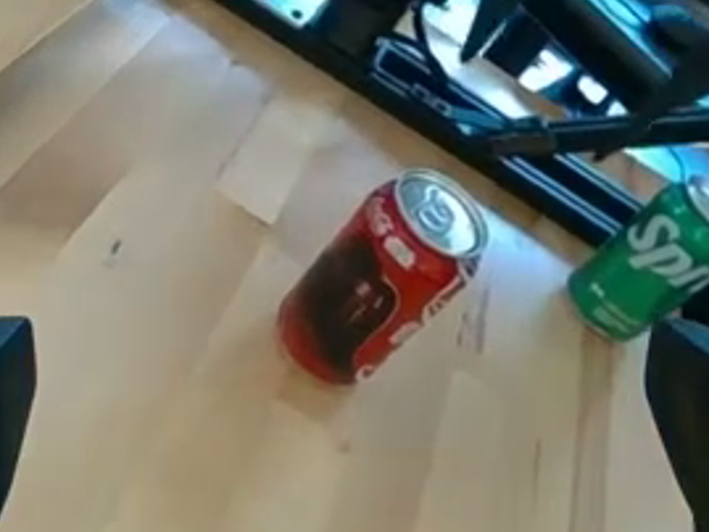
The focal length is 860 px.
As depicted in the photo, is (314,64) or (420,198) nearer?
(420,198)

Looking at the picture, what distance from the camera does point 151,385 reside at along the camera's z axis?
427 mm

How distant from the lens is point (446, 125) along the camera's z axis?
688 mm

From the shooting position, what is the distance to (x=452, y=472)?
500 mm

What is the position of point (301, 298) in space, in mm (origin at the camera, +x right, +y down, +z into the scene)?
(-31, 17, 471)

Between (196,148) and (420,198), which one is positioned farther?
(196,148)

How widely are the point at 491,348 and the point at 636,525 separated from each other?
13.5cm

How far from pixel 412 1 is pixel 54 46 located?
271 mm

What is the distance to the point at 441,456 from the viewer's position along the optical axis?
50.3 cm

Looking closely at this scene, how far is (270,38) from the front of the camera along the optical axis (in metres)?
0.67

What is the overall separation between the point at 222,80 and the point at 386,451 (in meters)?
0.29

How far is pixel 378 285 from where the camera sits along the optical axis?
429mm

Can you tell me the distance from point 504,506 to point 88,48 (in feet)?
1.27

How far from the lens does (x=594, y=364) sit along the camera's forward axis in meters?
0.63

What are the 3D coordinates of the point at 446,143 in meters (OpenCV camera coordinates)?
(0.072, -0.100, 0.696)

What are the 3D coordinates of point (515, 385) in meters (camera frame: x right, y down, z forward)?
(0.101, 0.076, 0.572)

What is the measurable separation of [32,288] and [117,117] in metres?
0.15

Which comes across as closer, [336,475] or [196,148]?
[336,475]

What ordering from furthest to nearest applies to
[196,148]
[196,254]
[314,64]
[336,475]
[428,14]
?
1. [428,14]
2. [314,64]
3. [196,148]
4. [196,254]
5. [336,475]

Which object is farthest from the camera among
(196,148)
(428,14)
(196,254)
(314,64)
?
(428,14)

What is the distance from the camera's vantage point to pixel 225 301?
19.11 inches

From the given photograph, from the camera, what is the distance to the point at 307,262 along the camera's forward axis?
0.54 metres

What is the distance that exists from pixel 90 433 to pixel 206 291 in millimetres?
115
